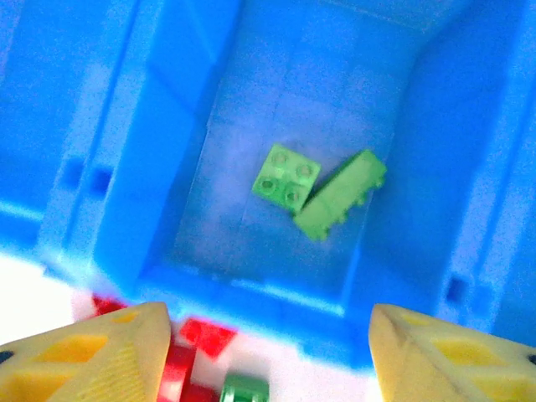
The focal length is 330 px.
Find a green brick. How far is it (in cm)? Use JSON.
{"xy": [287, 176], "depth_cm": 19.2}
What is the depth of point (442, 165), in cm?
15.3
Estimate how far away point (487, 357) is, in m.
0.067
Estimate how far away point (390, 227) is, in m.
0.190
